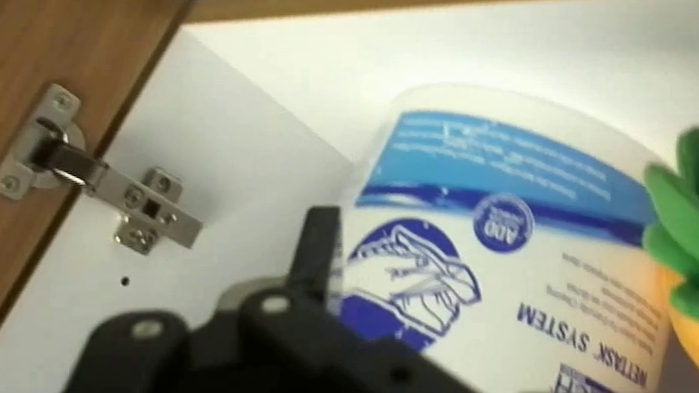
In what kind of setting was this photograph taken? Inside a white-lined cupboard
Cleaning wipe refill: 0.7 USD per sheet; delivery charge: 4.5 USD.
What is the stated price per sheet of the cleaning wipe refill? The stated price is 0.7 USD per sheet.
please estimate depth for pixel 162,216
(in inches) 15.6
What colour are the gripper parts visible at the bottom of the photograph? The visible gripper parts are mainly black.
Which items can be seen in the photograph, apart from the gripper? A labelled tub, a metal hinge, and a green and orange object
